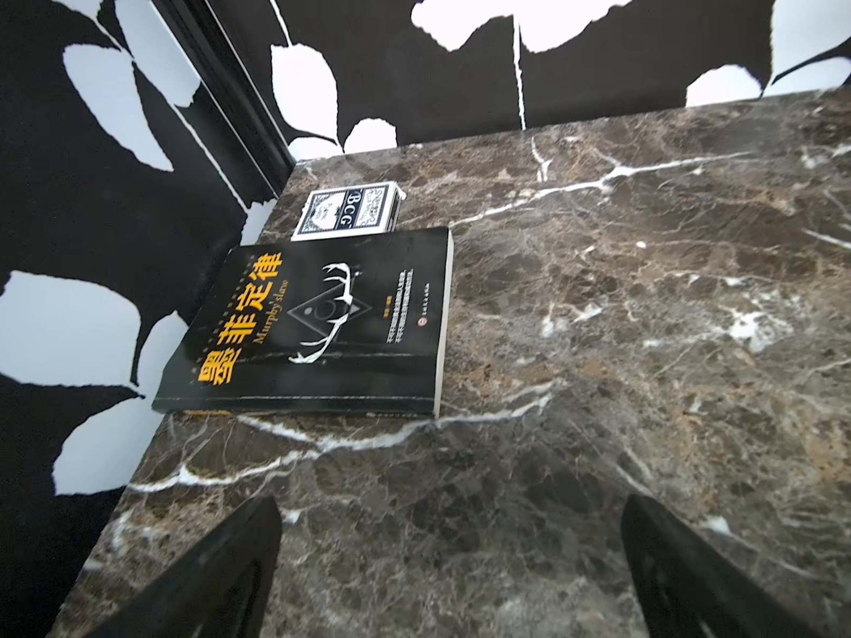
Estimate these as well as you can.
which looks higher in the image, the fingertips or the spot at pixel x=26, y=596 the fingertips
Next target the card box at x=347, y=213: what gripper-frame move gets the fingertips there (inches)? left: 3.6, up: 0.5 and forward: 10.6
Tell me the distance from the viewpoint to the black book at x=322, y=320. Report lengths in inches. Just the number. 10.4
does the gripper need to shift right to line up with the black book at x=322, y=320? no
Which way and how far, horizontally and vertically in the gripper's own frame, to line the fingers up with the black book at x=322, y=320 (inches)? left: 3.7 and down: 1.5
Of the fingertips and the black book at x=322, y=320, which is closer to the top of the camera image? the black book at x=322, y=320
